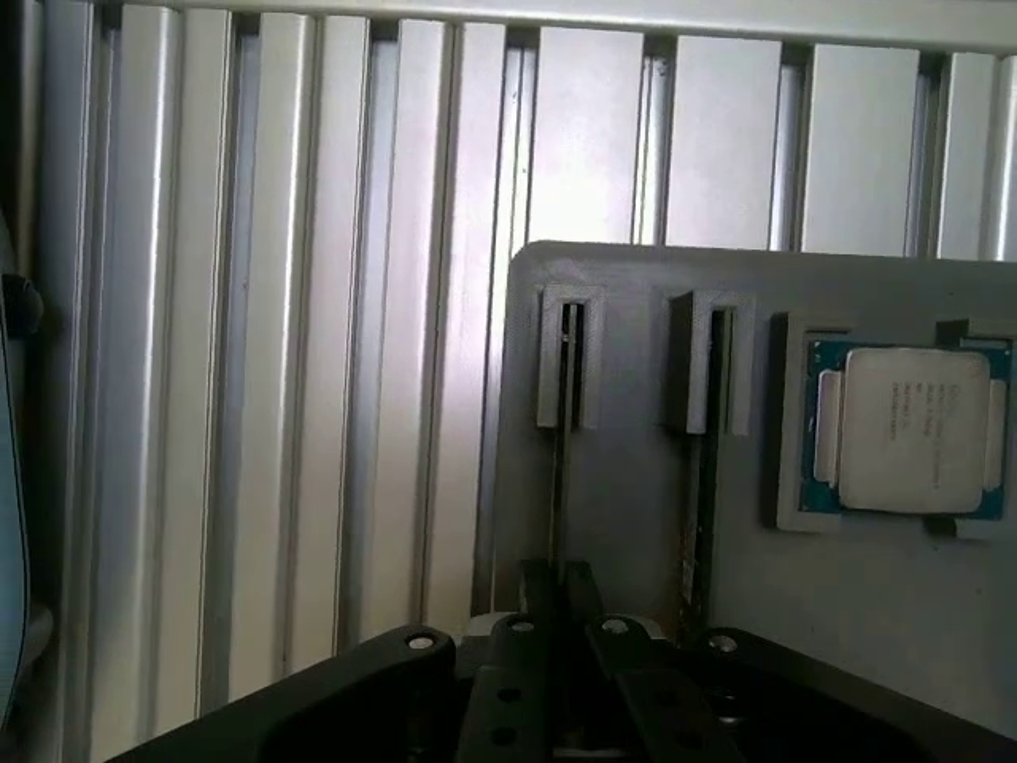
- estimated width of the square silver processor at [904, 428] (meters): 0.04
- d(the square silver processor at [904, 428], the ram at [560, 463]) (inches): 4
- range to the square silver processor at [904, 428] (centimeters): 16
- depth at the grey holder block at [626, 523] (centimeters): 17
